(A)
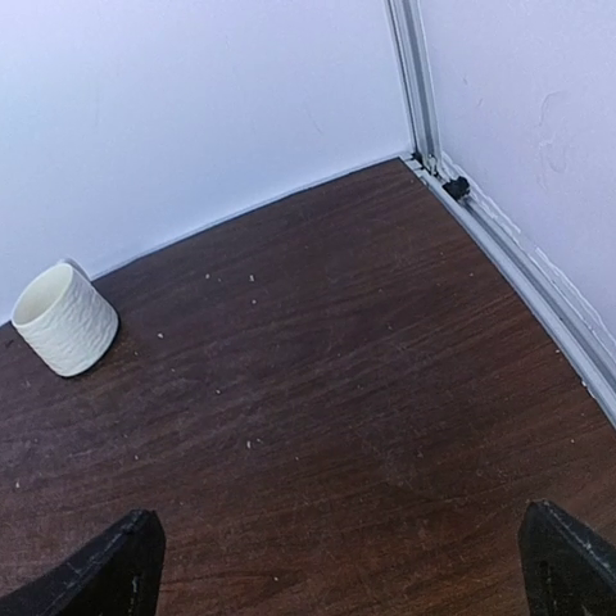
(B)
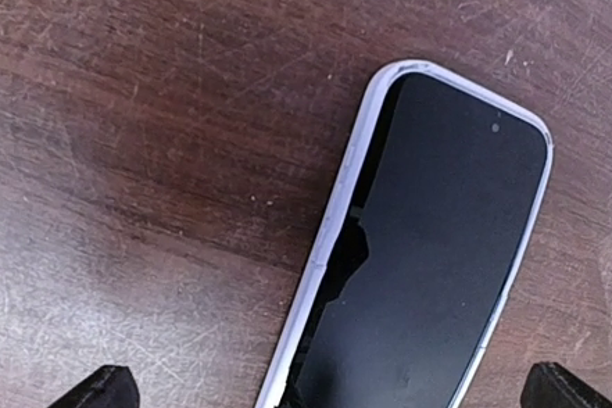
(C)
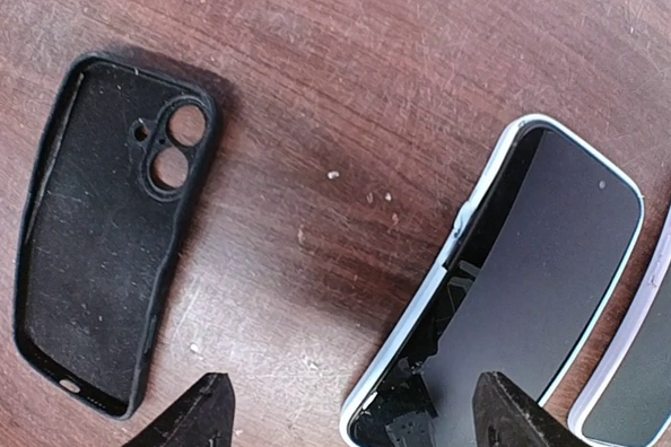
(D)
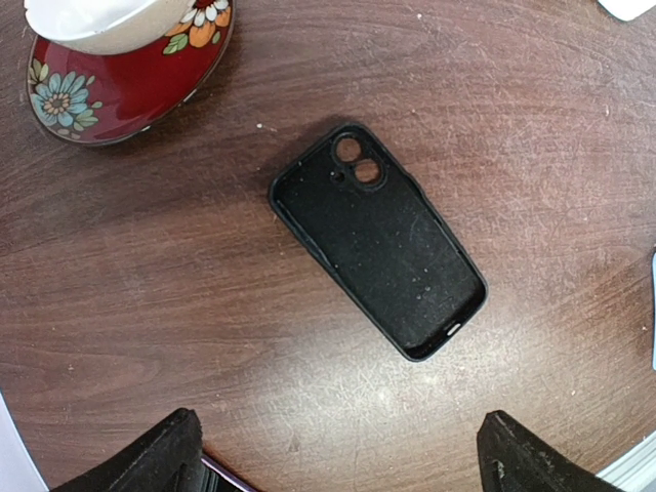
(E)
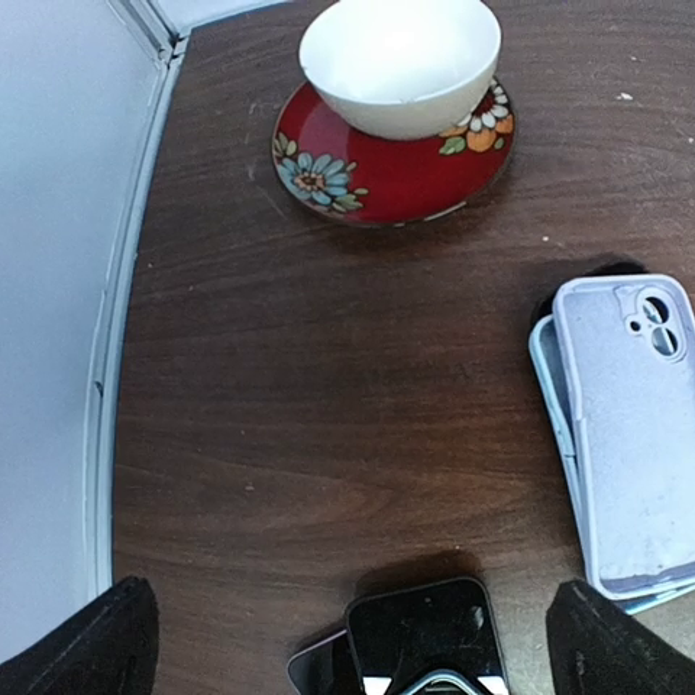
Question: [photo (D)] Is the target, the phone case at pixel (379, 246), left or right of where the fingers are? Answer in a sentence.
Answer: The lateral correction needed for the phone case at pixel (379, 246) is to the right.

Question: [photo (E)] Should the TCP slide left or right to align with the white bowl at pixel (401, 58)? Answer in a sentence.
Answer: Relative to the gripper, the white bowl at pixel (401, 58) is on the right.

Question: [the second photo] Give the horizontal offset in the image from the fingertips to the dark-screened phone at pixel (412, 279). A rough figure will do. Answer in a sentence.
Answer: With respect to the gripper tips, the lateral displacement of the dark-screened phone at pixel (412, 279) is 3 cm right.

